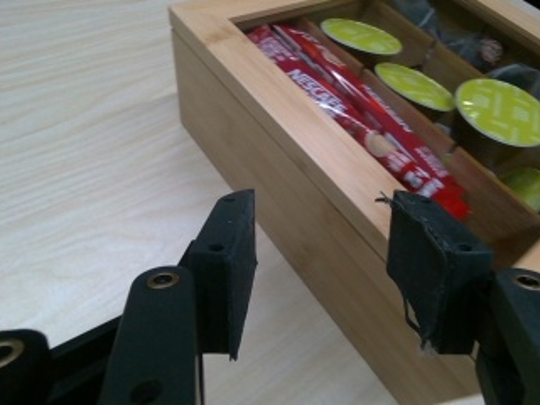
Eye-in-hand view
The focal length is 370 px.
Work out whether the spot at (x=247, y=245) or the spot at (x=328, y=289) is the more distant one.
(A) the spot at (x=247, y=245)
(B) the spot at (x=328, y=289)
(B)
Work out whether the spot at (x=441, y=272) or the spot at (x=414, y=112) is the more distant one.
(A) the spot at (x=441, y=272)
(B) the spot at (x=414, y=112)
(B)
Work out whether the spot at (x=267, y=301) or the spot at (x=159, y=135) is the more distant one.
(A) the spot at (x=159, y=135)
(B) the spot at (x=267, y=301)
(A)
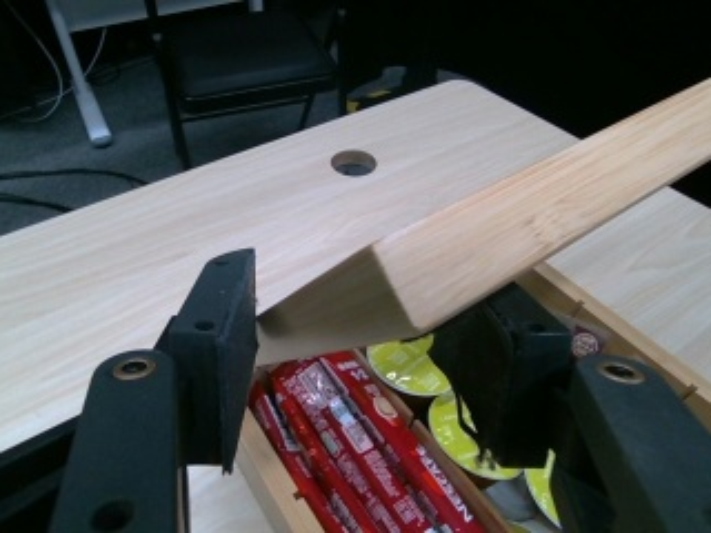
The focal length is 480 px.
Work out whether the spot at (x=521, y=474) or the spot at (x=316, y=200) is the more distant one.
(A) the spot at (x=316, y=200)
(B) the spot at (x=521, y=474)
(A)
Work out whether the spot at (x=118, y=234) or the spot at (x=469, y=327) is the more distant one.
(A) the spot at (x=469, y=327)
(B) the spot at (x=118, y=234)
(B)
Work out whether the spot at (x=127, y=287) or the spot at (x=361, y=229) is the more distant one.
(A) the spot at (x=127, y=287)
(B) the spot at (x=361, y=229)
(B)
